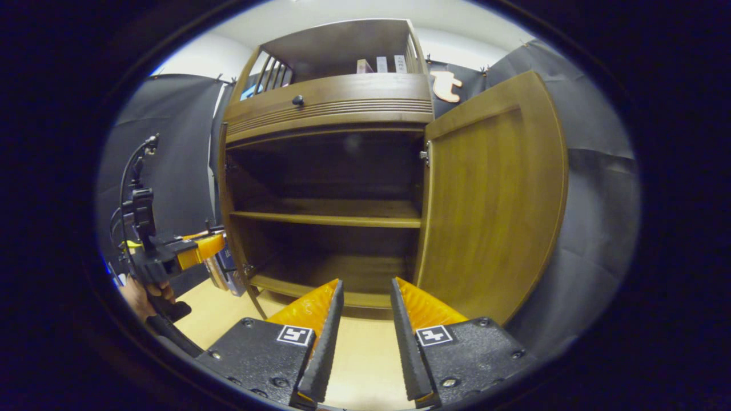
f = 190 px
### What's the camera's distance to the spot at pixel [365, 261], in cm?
The spot at pixel [365, 261] sits 71.6cm from the camera.

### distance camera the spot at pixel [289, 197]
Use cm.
The range from the camera to the spot at pixel [289, 197] is 68.0cm.

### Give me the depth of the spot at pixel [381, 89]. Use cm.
In this image, the depth of the spot at pixel [381, 89] is roughly 30.5cm.

